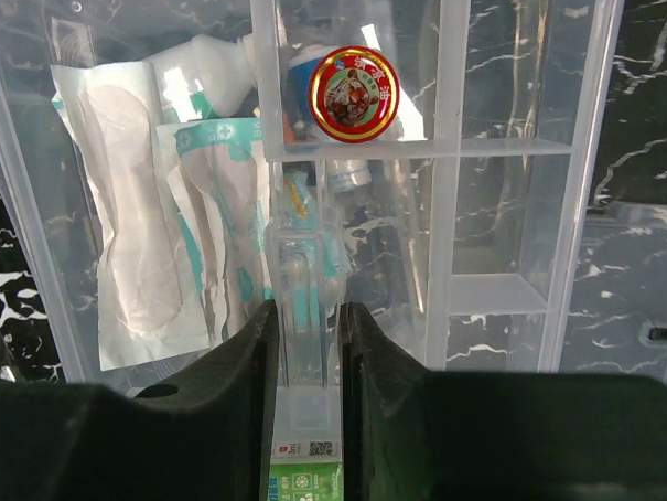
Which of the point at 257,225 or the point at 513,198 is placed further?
the point at 513,198

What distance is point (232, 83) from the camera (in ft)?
0.784

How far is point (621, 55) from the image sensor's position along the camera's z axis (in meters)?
0.267

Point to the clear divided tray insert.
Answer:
[347,178]

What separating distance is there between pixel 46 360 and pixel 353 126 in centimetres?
33.1

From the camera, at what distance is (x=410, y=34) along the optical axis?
223 mm

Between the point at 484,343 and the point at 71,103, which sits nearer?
the point at 71,103

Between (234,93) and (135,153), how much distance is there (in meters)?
0.129

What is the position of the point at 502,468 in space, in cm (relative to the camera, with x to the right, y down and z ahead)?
(1.2, 1.5, 3.0)

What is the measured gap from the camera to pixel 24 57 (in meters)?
0.248

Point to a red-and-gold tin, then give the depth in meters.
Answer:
(355,93), 0.121 meters

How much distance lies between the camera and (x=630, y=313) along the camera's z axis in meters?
0.309

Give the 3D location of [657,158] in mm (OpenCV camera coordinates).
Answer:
(213, -61, 282)

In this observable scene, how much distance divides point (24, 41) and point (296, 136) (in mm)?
213

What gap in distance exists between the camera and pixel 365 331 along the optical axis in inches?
4.28

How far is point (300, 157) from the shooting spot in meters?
0.126

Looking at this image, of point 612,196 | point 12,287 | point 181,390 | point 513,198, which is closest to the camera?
point 181,390

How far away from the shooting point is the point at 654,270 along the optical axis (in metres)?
0.300

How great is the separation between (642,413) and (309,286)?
0.110m
